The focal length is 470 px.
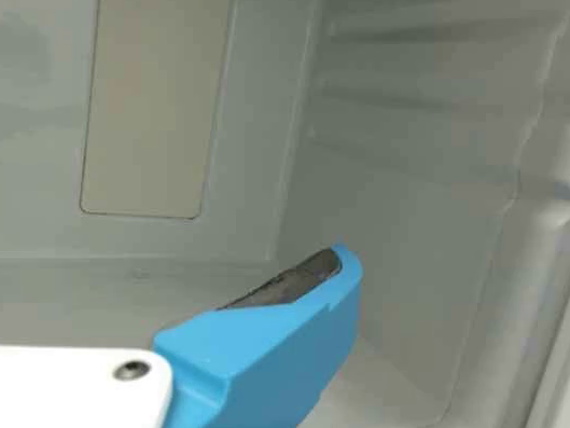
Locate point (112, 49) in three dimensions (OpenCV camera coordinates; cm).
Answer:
(-13.6, -13.0, 36.8)

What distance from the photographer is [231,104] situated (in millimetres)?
420

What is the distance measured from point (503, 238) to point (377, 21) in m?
0.196

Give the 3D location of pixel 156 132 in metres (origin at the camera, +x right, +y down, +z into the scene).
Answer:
(-0.110, -0.070, 0.401)

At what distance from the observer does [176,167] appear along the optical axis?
1.366ft

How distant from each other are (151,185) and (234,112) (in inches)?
3.89

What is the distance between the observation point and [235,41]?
1.329 feet

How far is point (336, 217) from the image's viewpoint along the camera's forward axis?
0.392 meters

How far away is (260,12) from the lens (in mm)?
406

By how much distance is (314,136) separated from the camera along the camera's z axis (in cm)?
43.0

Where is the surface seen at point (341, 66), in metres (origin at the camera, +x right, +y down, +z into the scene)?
(0.048, -0.126, 0.396)

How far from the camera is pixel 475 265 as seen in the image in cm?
26.6

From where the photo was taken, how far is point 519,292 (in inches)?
9.45

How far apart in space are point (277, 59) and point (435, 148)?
0.628 ft

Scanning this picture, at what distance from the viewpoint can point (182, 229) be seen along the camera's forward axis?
43.6 cm

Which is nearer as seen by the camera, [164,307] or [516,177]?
[516,177]

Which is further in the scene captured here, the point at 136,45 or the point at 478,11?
the point at 136,45

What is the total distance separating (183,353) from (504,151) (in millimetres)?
230

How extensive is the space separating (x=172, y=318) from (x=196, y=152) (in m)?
0.151

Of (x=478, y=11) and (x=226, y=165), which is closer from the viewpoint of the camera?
(x=478, y=11)

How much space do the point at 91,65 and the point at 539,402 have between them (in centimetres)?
36.9

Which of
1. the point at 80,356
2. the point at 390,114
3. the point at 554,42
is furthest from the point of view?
the point at 390,114

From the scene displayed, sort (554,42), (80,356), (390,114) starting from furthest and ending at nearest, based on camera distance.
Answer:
1. (390,114)
2. (554,42)
3. (80,356)
